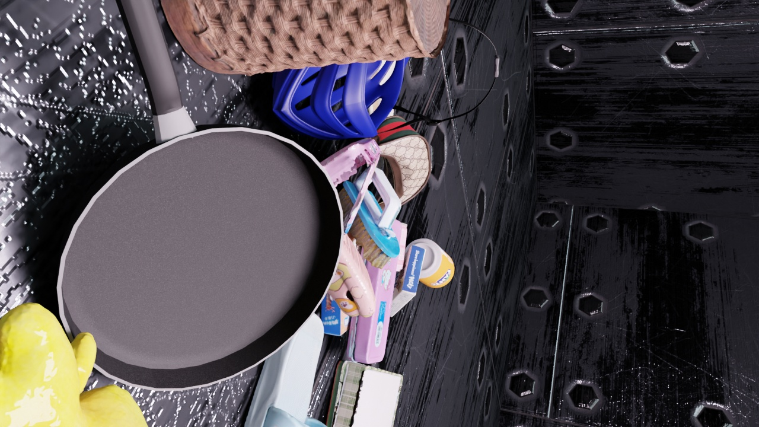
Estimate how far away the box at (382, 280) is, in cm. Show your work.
Opposite edges: (395, 220), (367, 364)
True span across the view: about 21.4 cm
Span in pixels = sqrt((395 - 367)^2 + (364 - 220)^2) = 147 px
Focal length: about 540 px
Distance = focal length * true span / span in pixels = 540 * 21.4 / 147 = 78.6 cm
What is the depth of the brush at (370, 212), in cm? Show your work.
Opposite edges: (364, 171), (381, 267)
True span across the view: about 13.1 cm
Span in pixels = sqrt((381 - 364)^2 + (267 - 171)^2) = 97 px
Distance = focal length * true span / span in pixels = 540 * 13.1 / 97 = 72.9 cm
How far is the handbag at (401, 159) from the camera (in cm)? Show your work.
Opposite edges: (389, 116), (420, 191)
True span across the view: about 12.3 cm
Span in pixels = sqrt((420 - 389)^2 + (191 - 116)^2) = 81 px
Distance = focal length * true span / span in pixels = 540 * 12.3 / 81 = 82.0 cm
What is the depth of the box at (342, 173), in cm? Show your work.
Opposite edges: (327, 157), (352, 223)
True span across the view: about 8.0 cm
Span in pixels = sqrt((352 - 327)^2 + (223 - 157)^2) = 71 px
Distance = focal length * true span / span in pixels = 540 * 8.0 / 71 = 60.8 cm
